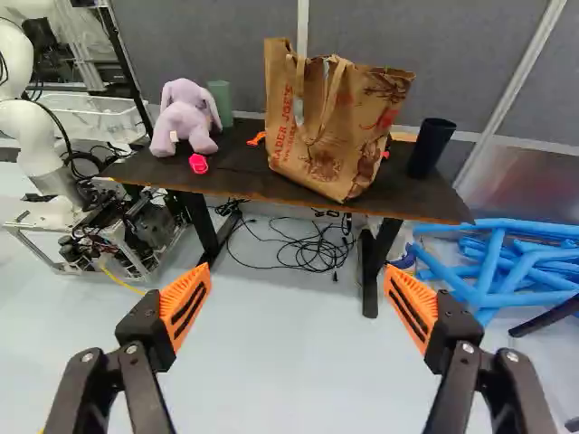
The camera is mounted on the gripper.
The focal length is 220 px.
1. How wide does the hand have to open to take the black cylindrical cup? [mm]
My estimate is 78 mm.
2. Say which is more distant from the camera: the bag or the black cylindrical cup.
It would be the black cylindrical cup.
